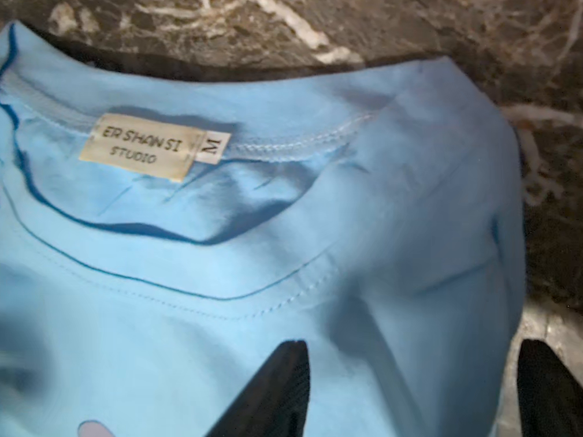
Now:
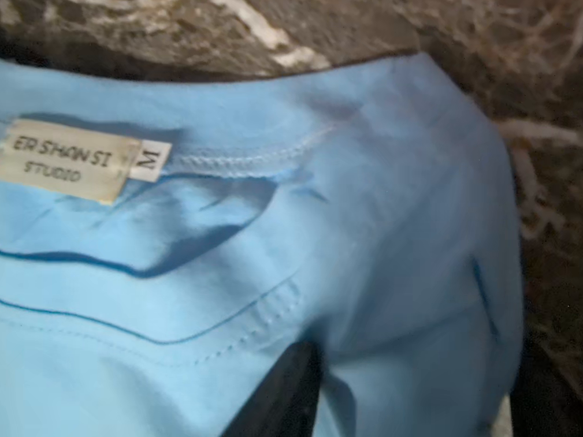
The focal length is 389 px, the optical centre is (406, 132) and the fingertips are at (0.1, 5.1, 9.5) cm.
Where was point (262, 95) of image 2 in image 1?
[303, 90]
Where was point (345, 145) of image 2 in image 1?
[386, 125]
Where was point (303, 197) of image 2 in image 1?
[347, 170]
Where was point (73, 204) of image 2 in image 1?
[148, 182]
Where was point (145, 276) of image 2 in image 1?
[208, 244]
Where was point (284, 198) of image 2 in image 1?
[331, 172]
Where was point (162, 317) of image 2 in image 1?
[224, 277]
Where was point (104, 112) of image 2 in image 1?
[176, 107]
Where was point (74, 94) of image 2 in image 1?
[152, 94]
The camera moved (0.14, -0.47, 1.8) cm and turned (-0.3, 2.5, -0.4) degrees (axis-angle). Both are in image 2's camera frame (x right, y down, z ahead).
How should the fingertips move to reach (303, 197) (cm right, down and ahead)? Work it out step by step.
Same point in image 1: (347, 170)
Lens distortion: small
Without the rotation = (347, 170) rotated by (0.3, -2.5, 0.4) degrees = (329, 168)
Disparity in y = 168 - 197 = -29 px
Pixels from centre = 168 - 132 = 36 px
Depth = (focal length * move down - pixels from centre * move ahead) / disparity = (389 * (-0.47) - 36 * 1.8) / (-29) = (-182.83 - 64.8) / (-29) = -247.63 / (-29) = 8.5 cm
Right of the camera = (x - centre x) * depth / focal length = (303 - 406) * 8.5 / 389 = -2.3 cm
Down from the camera = (y - centre y) * depth / focal length = (197 - 132) * 8.5 / 389 = 1.4 cm
From the fingertips = (right, down, depth) - fingertips = (-2.3, 1.4, 8.5) - (0.1, 5.1, 9.5) = (-2.4, -3.7, -1.0) cm
Would the fingertips close on that exact spot? no
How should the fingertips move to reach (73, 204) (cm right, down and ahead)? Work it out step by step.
Same point in image 1: (148, 182)
Lens distortion: small
Without the rotation = (148, 182) rotated by (0.3, -2.5, 0.4) degrees = (123, 180)
Disparity in x = 123 - 73 = 50 px
Pixels from centre = 123 - 406 = -283 px
Depth = (focal length * move right - pixels from centre * move ahead) / disparity = (389 * 0.14 - (-283) * 1.8) / 50 = (54.46 - (-509.4)) / 50 = 563.86 / 50 = 11.3 cm
Right of the camera ~ -9.7 cm
Down from the camera ~ 1.9 cm
From the fingertips = (right, down, depth) - fingertips = (-9.7, 1.9, 11.3) - (0.1, 5.1, 9.5) = (-9.8, -3.2, 1.8) cm
Would the fingertips close on that exact spot? no
